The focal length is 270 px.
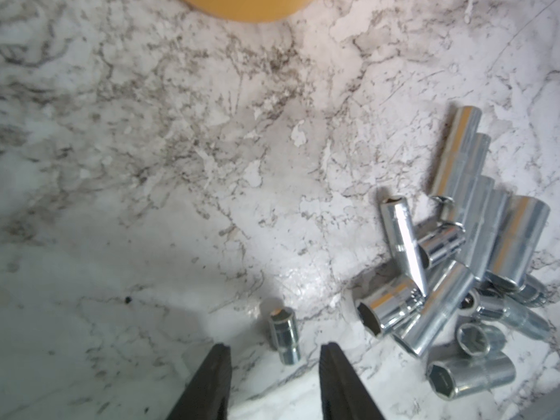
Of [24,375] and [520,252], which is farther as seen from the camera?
[520,252]

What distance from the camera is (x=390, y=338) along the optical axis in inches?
5.44

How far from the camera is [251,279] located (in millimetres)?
108

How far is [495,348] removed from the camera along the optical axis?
0.151 m

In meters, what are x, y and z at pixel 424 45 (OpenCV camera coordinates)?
(0.070, -0.075, 0.132)

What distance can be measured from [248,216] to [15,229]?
0.237 ft

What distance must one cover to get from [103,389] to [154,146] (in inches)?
3.09

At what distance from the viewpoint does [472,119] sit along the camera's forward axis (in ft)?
0.438

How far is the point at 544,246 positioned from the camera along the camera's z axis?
0.183 m

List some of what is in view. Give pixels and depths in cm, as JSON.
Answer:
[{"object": "small lone socket", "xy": [284, 335], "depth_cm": 10.5}]

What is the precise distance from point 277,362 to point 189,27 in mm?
125

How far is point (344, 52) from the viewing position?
11.5 centimetres

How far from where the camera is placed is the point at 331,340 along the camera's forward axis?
0.124 metres

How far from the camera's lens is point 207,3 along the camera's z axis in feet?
0.270

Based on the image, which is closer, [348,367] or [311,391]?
[348,367]

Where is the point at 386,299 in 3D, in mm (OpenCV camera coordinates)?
(45, 35, 118)

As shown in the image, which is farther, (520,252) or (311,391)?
(520,252)

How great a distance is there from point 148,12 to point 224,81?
31 mm
